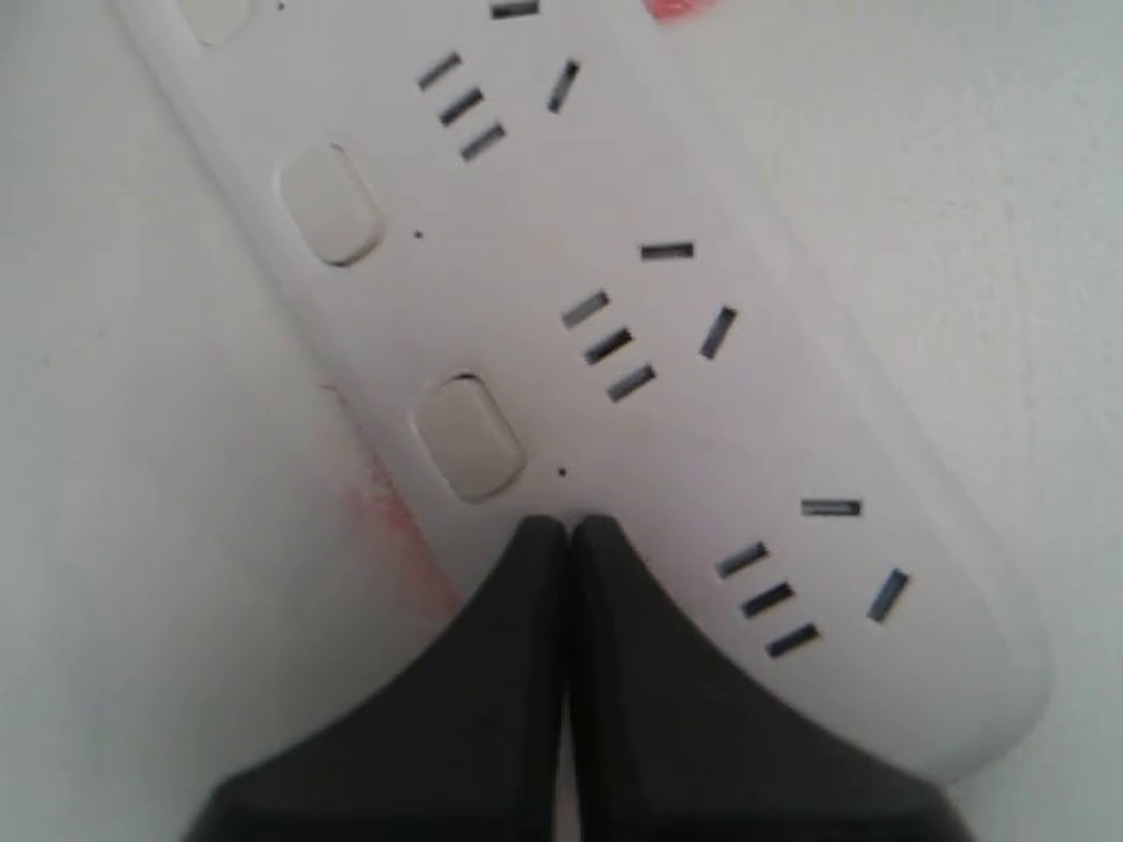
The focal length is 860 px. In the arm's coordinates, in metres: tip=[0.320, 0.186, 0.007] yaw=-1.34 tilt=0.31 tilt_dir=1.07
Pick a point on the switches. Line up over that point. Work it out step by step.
Switches: at (465, 437)
Where the gripper would land: (594, 578)
Error right in the image ~ -0.020 m
Error up in the image ~ 0.023 m
Image right, in the arm's axes = (cos(yaw), sin(yaw)) = (cos(-1.34), sin(-1.34)) = (0.229, -0.973)
Image up, in the arm's axes = (-sin(yaw), cos(yaw)) = (0.973, 0.229)
Move = error right * image right + error up * image up = -0.020 * (0.229, -0.973) + 0.023 * (0.973, 0.229) = (0.018, 0.025) m
Goal = tip + move = (0.320, 0.186) + (0.018, 0.025) = (0.338, 0.211) m
Length of the move = sqrt(0.018**2 + 0.025**2) = 0.031 m
Lined up before the move (within 0.02 m)? 0.031 >= 0.02, so no
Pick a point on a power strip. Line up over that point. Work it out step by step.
Power strip: at (737, 423)
Where the gripper would land: (594, 578)
Error right in the image ~ 0.021 m
Error up in the image ~ 0.028 m
Image right, in the arm's axes = (cos(yaw), sin(yaw)) = (cos(-1.34), sin(-1.34)) = (0.229, -0.973)
Image up, in the arm's axes = (-sin(yaw), cos(yaw)) = (0.973, 0.229)
Move = error right * image right + error up * image up = 0.021 * (0.229, -0.973) + 0.028 * (0.973, 0.229) = (0.032, -0.014) m
Goal = tip + move = (0.320, 0.186) + (0.032, -0.014) = (0.352, 0.172) m
Length of the move = sqrt(0.032**2 + (-0.014)**2) = 0.035 m
Lined up before the move (within 0.02 m)? 0.035 >= 0.02, so no
